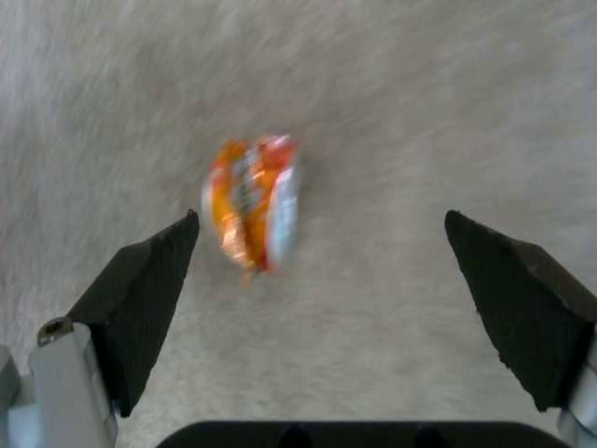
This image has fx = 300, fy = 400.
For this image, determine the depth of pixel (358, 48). approx. 24.0 centimetres
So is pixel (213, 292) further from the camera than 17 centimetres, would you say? yes
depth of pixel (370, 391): approx. 22.8 centimetres
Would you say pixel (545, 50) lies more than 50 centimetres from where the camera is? no
